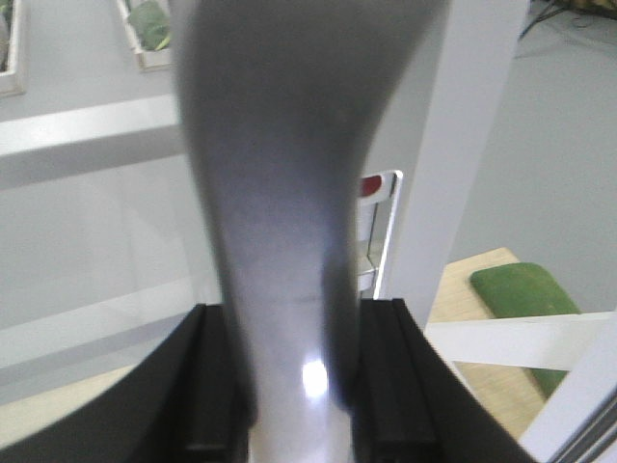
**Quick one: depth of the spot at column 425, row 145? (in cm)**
It's about 18.6 cm away.

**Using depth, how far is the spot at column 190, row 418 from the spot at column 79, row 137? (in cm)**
approx 11.7 cm

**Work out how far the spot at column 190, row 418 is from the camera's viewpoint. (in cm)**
Roughly 8.0 cm from the viewpoint.

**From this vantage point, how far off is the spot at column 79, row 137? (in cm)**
About 16.2 cm.

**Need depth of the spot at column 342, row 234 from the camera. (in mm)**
Roughly 77 mm.

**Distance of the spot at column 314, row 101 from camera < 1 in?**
No

